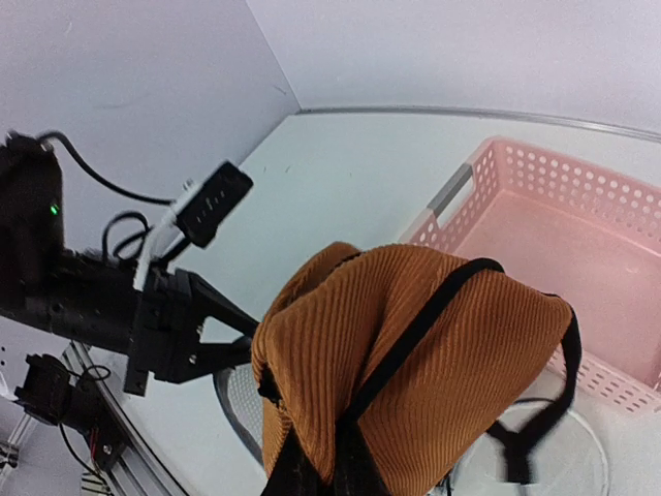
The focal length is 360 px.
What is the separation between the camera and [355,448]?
0.237ft

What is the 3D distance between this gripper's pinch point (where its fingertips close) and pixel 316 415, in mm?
26

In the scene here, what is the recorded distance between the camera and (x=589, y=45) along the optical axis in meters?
0.378

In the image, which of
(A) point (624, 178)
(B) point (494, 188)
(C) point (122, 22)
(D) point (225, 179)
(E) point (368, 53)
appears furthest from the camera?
(E) point (368, 53)

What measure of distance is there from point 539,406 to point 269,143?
2.370ft

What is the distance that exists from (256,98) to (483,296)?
0.813m

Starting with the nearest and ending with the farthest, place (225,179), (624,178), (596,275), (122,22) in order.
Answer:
(225,179) → (624,178) → (596,275) → (122,22)

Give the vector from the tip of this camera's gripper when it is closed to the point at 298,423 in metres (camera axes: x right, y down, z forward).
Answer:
(-0.006, -0.012, -0.021)

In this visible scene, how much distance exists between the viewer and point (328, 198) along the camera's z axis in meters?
0.560

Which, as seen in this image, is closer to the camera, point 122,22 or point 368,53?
point 122,22

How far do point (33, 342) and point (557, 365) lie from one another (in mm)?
807

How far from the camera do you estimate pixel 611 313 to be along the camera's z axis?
27.1 cm

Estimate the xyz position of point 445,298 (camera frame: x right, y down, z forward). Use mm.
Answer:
(34, 14, 93)

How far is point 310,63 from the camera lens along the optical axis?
2.461ft

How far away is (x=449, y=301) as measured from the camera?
0.307ft

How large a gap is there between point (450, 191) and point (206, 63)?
0.593 metres

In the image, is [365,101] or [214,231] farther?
[365,101]

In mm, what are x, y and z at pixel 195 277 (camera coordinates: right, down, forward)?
(-89, 20, 237)

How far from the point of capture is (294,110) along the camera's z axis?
0.889 m

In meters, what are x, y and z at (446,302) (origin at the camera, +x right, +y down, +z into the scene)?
(0.034, 0.015, 0.093)

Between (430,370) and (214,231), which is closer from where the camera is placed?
(430,370)

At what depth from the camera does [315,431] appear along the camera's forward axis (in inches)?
2.81

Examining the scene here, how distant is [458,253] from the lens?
0.396 m

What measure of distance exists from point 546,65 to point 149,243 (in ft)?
2.018

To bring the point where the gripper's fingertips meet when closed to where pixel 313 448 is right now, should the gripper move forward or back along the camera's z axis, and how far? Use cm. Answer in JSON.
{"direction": "back", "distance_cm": 2.4}

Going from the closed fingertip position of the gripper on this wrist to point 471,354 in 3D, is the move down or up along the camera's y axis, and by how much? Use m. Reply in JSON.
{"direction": "up", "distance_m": 0.020}

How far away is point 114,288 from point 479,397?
0.641 feet
